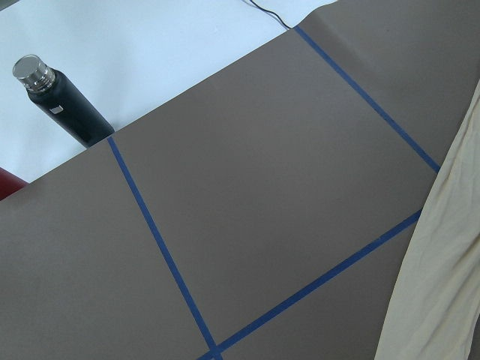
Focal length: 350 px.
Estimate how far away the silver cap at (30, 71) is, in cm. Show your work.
Real size ≈ 6.3 cm
Edge pixels: (19, 60), (47, 88)
Size in pixels = √((47 − 19)² + (88 − 60)²) = 40 px
Depth = focal length × real size / size in pixels = 350 × 6.3 / 40 = 55.1 cm
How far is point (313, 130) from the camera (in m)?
0.57
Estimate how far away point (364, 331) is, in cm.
44.1
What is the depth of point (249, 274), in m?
0.49
